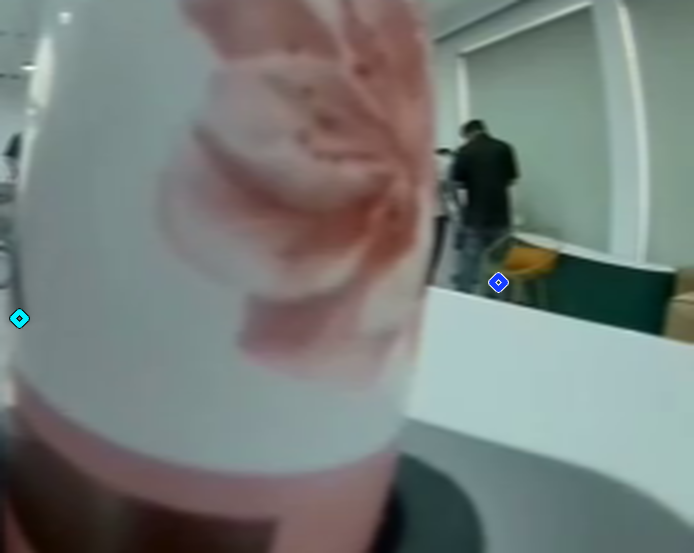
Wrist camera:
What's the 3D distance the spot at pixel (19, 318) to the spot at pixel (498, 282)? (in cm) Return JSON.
{"result_cm": 329.5}
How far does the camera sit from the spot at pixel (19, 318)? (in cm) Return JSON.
{"result_cm": 7.7}
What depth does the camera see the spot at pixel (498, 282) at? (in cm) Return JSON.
{"result_cm": 313.6}
